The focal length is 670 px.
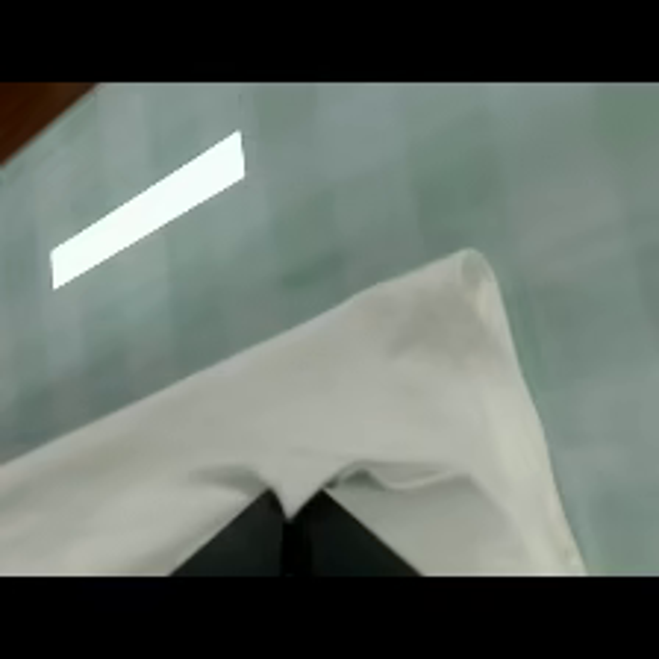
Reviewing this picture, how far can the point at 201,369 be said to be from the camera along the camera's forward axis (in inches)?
14.10

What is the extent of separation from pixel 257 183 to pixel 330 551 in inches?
9.54

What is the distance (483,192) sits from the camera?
273 millimetres

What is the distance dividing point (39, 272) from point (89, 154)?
8.5 cm

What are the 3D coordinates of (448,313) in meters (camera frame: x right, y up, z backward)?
(0.065, 0.021, -0.268)

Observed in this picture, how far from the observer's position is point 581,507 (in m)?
0.243

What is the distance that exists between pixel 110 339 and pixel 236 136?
0.140 meters

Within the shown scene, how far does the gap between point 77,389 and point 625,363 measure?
0.308 m

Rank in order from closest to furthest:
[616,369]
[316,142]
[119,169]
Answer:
[616,369], [316,142], [119,169]

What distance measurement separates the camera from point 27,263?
459 millimetres

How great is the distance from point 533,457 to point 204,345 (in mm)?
179

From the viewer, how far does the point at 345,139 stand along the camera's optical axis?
0.315 metres

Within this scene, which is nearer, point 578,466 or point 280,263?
point 578,466

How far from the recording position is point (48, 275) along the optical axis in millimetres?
445

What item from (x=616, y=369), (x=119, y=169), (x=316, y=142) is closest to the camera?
(x=616, y=369)

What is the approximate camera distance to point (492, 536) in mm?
253

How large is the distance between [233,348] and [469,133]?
150mm

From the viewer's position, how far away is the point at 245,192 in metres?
0.349

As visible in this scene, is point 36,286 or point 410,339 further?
point 36,286

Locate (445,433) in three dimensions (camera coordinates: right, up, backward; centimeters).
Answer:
(6.3, -2.6, -26.4)

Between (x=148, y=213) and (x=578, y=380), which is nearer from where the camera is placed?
(x=578, y=380)

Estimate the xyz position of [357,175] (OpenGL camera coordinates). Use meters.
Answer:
(0.033, 0.088, -0.309)

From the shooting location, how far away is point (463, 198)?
278 millimetres
